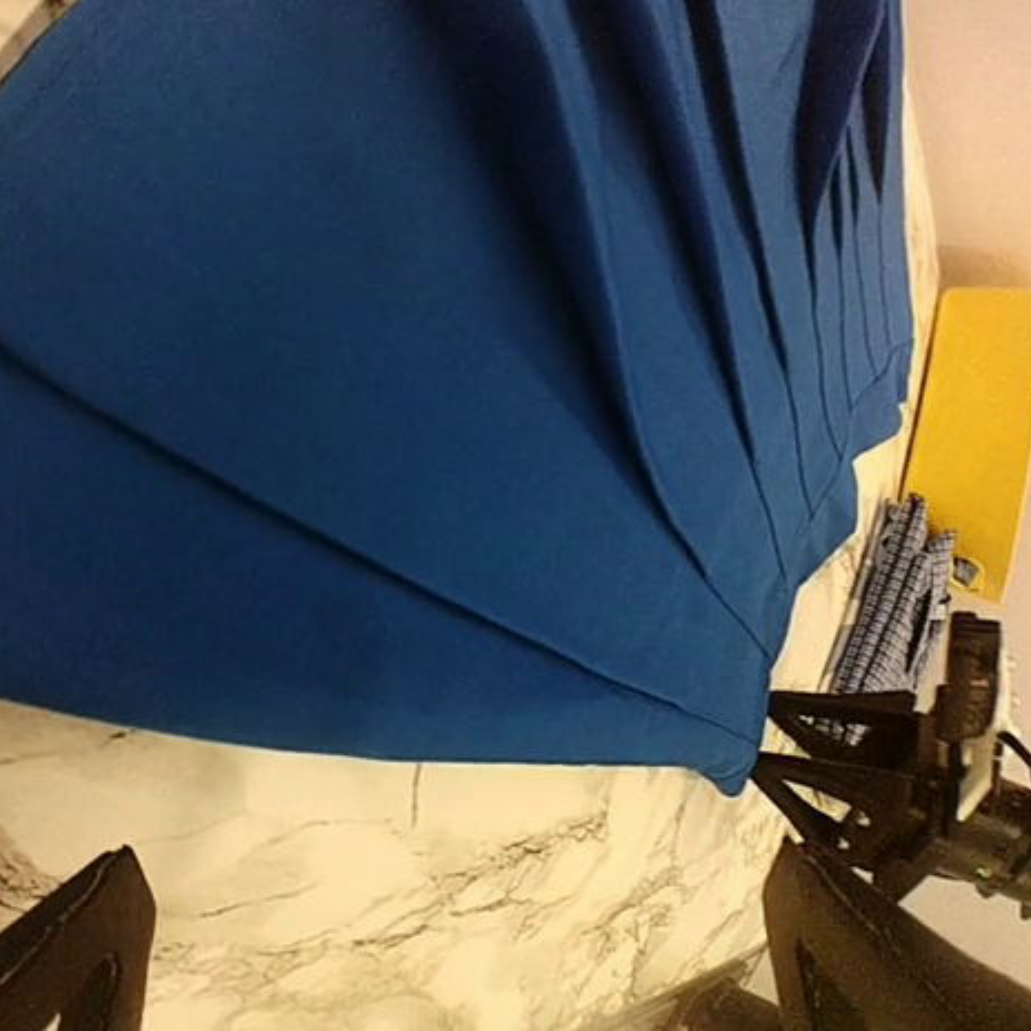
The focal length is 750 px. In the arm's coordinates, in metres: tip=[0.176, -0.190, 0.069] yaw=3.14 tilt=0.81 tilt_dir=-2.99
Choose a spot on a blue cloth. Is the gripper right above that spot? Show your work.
Blue cloth: pixel (372, 358)
Spot straight below the gripper: (233, 732)
Gap right in the image ≈ 0.037 m
Gap up in the image ≈ 0.065 m
Image right, in the arm's axes = (cos(yaw), sin(yaw)) = (cos(3.14), sin(3.14)) = (-1.000, 0.002)
Image up, in the arm's axes = (-sin(yaw), cos(yaw)) = (-0.002, -1.000)
Move = gap right * image right + gap up * image up = 0.037 * (-1.000, 0.002) + 0.065 * (-0.002, -1.000) = (-0.037, -0.065) m
Target = tip + move = (0.176, -0.190) + (-0.037, -0.065) = (0.139, -0.255) m
Length of the move = sqrt((-0.037)^2 + (-0.065)^2) = 0.075 m
Lined up (within 0.02 m)? 0.075 >= 0.02, so no
